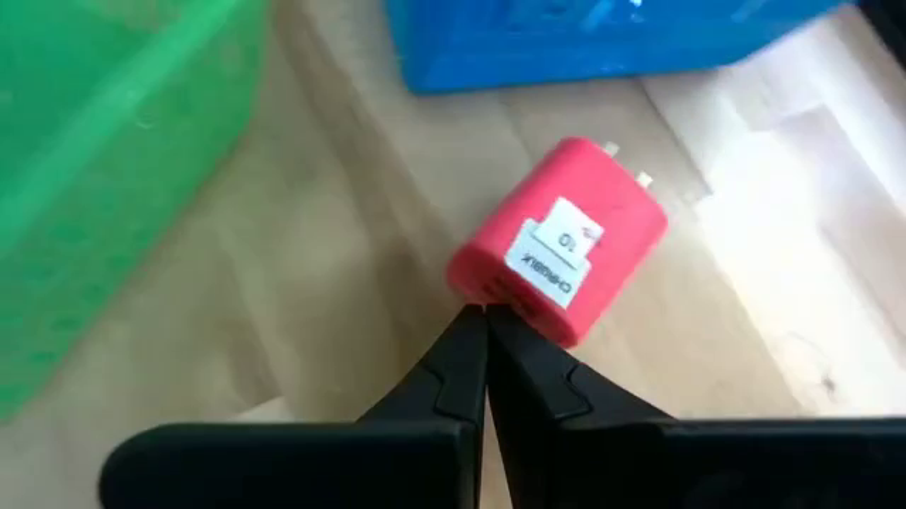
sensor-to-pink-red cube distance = 10 cm
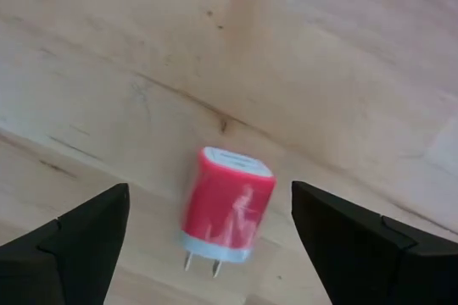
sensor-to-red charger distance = 10 cm
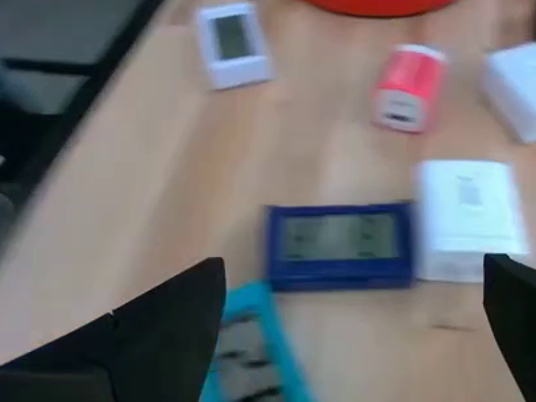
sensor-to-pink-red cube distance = 21 cm
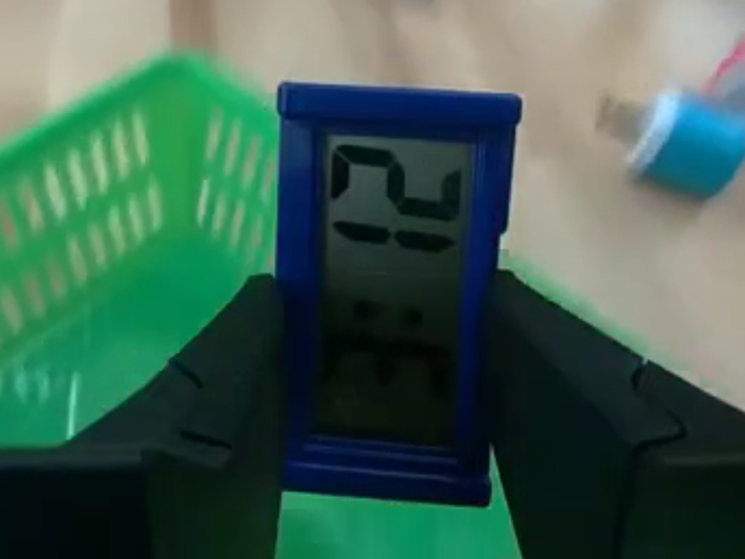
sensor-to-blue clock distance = 9 cm
